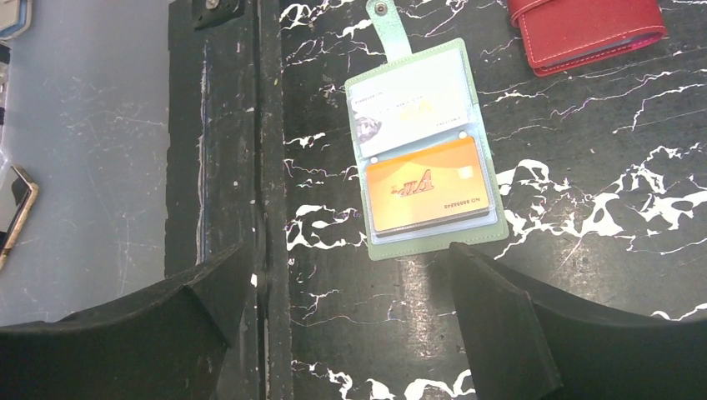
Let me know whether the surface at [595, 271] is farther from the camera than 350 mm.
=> No.
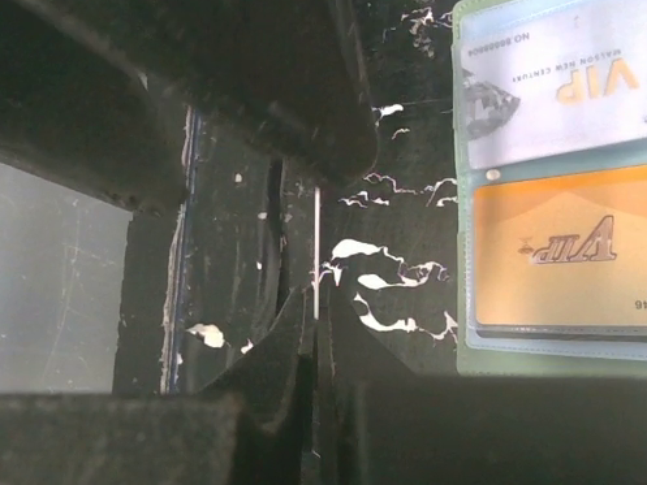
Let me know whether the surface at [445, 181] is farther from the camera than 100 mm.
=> Yes.
